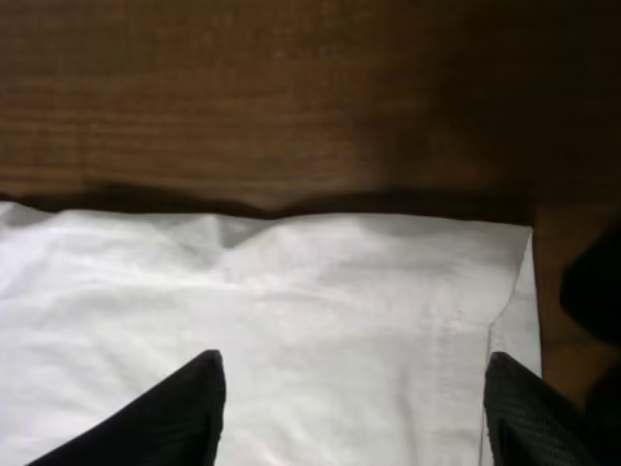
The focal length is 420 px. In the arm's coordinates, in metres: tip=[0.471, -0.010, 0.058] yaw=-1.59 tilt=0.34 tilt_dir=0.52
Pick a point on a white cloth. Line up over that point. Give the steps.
White cloth: at (356, 310)
Where the gripper would land: (385, 300)
Gap right in the image ~ -0.011 m
Gap up in the image ~ -0.005 m
Image right, in the arm's axes = (cos(yaw), sin(yaw)) = (cos(-1.59), sin(-1.59)) = (-0.019, -1.000)
Image up, in the arm's axes = (-sin(yaw), cos(yaw)) = (1.000, -0.019)
Move = gap right * image right + gap up * image up = -0.011 * (-0.019, -1.000) + (-0.005) * (1.000, -0.019) = (-0.005, 0.011) m
Target = tip + move = (0.471, -0.010) + (-0.005, 0.011) = (0.466, 0.001) m
Length of the move = sqrt((-0.005)**2 + 0.011**2) = 0.012 m
Lined up to begin with (within 0.02 m)? 0.012 < 0.02, so yes
